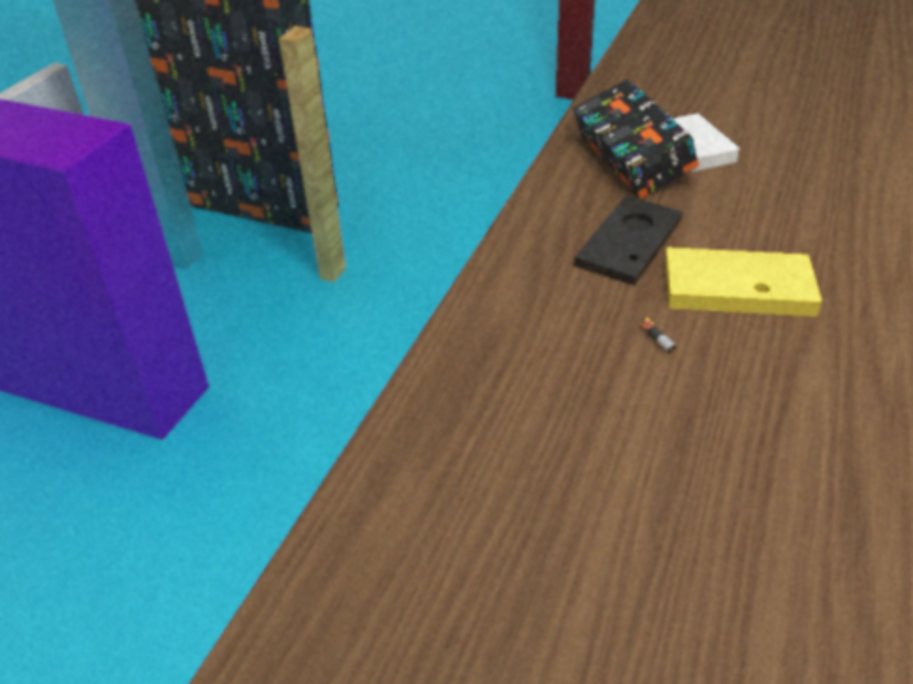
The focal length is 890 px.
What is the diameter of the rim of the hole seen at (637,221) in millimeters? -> 35
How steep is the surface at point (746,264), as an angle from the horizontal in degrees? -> 0
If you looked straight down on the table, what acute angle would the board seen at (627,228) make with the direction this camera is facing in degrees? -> 33
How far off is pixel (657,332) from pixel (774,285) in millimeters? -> 137
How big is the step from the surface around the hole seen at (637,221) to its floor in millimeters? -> 8
